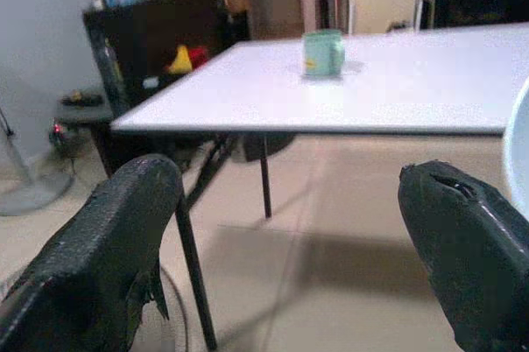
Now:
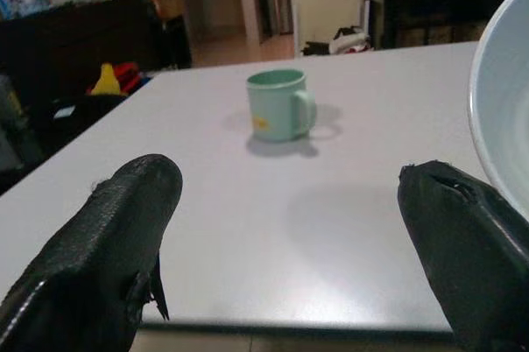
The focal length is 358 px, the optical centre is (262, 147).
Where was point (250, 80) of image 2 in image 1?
[305, 36]
